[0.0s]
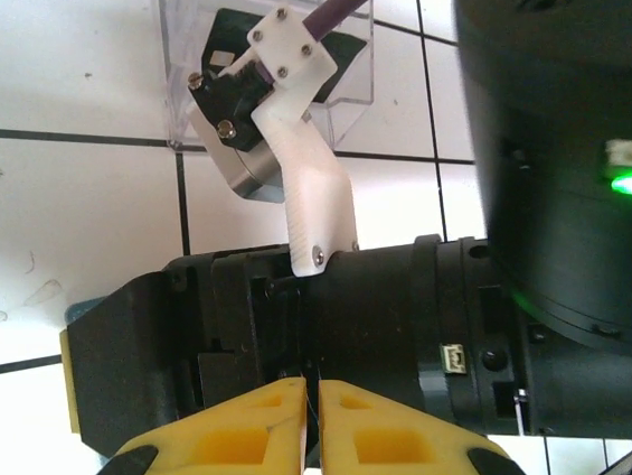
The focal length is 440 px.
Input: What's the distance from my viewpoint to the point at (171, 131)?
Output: 0.229 metres
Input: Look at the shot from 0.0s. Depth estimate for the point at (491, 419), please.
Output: 0.109 metres
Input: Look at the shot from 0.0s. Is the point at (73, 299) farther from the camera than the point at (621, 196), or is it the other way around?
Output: the point at (73, 299)
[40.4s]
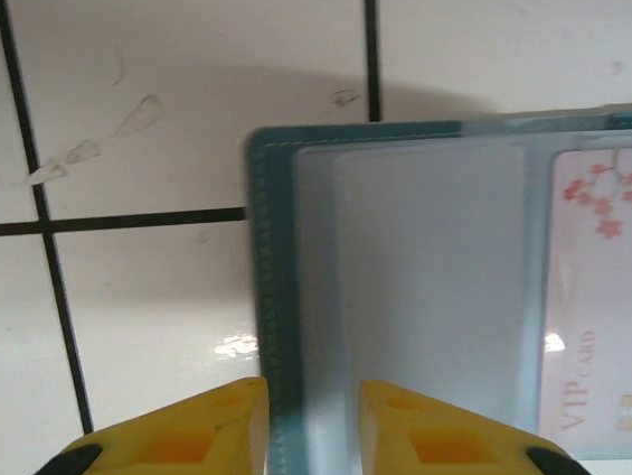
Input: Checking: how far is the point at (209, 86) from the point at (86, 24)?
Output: 0.037 metres
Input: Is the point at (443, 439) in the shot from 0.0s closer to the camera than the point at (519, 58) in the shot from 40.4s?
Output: yep
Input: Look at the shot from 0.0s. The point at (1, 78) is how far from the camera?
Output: 0.190 metres
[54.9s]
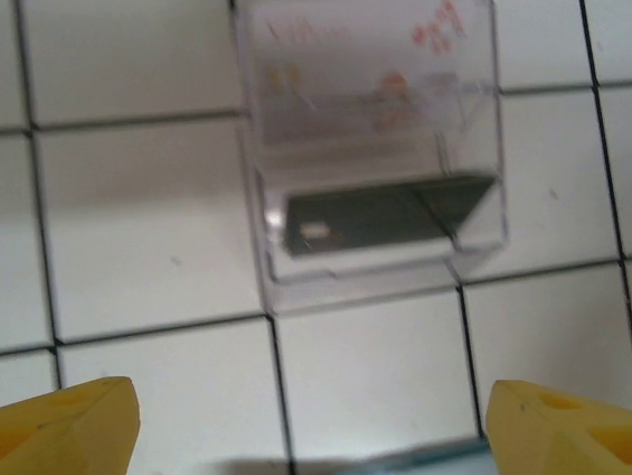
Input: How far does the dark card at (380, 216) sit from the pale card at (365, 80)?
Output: 0.056 metres
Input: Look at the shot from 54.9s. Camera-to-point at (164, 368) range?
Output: 0.206 metres
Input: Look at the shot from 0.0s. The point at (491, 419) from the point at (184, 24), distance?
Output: 0.237 metres
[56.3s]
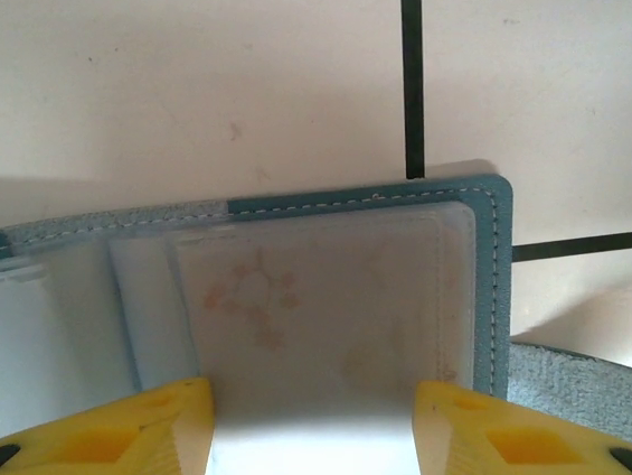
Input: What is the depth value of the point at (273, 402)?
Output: 0.097 metres
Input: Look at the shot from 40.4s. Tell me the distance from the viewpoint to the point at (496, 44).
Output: 0.117 metres
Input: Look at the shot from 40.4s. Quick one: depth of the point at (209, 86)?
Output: 0.121 metres
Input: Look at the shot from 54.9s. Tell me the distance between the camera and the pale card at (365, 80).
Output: 0.180 metres
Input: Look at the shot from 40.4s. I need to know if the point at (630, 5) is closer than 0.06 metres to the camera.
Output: nope
